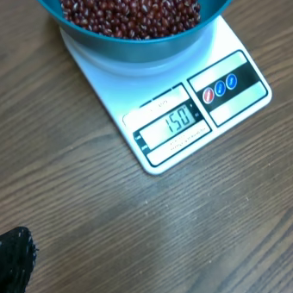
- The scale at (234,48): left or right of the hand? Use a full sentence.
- For alignment with the scale at (234,48), the direction of travel is right.
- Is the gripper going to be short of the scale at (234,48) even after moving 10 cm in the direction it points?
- Yes
